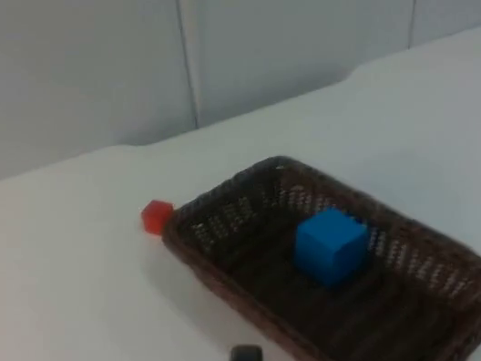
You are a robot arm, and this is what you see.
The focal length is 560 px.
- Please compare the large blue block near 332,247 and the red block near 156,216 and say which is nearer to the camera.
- Depth-wise, of the large blue block near 332,247 and the red block near 156,216, the nearer is the large blue block.
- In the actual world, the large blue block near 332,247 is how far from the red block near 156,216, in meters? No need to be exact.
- The large blue block near 332,247 and the red block near 156,216 are 0.21 meters apart.
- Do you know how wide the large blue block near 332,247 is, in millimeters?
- The large blue block near 332,247 is approximately 76 millimeters in width.
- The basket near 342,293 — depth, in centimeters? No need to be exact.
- Looking through the camera, the basket near 342,293 is about 55 centimeters away.
